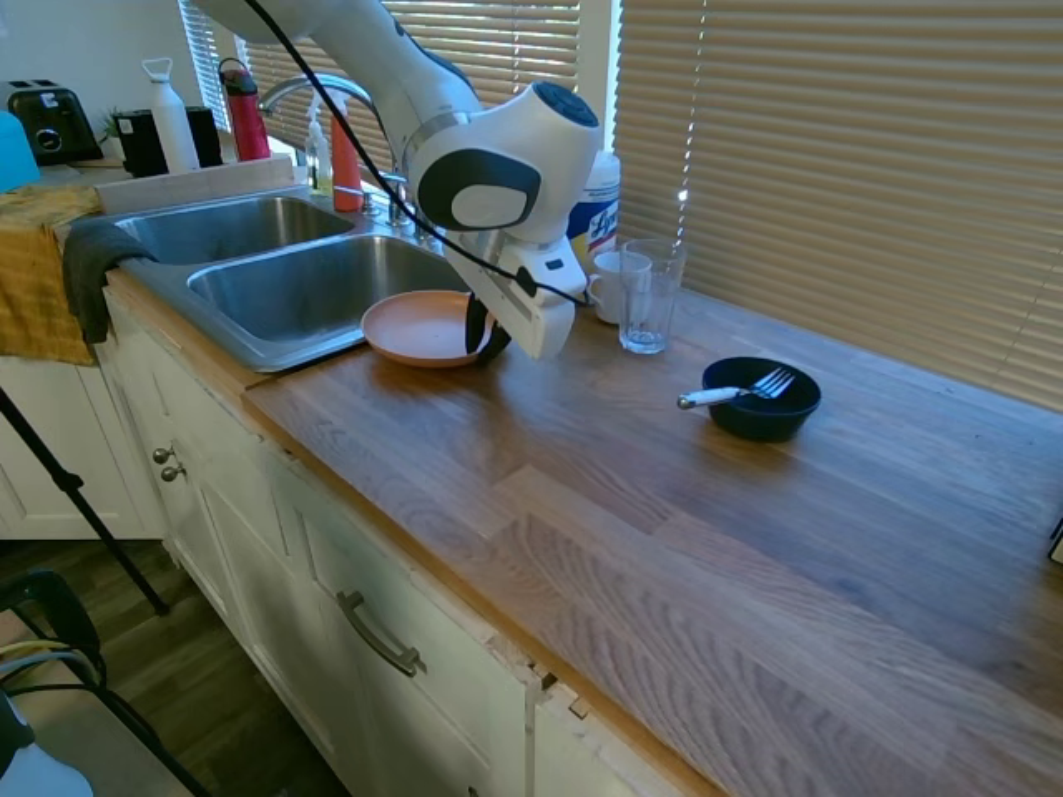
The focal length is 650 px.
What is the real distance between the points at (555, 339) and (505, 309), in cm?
7.4
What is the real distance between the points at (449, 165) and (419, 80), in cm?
11.0
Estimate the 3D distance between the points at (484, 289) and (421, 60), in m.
0.239
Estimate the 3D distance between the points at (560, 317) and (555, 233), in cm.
8.4
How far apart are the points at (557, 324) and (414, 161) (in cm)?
20.8
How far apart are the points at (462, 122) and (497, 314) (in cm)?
22.8
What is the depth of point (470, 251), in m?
0.733
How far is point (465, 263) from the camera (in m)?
0.743
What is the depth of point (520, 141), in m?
0.548
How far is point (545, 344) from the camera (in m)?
0.670
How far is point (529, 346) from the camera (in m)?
0.698
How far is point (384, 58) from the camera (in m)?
0.554
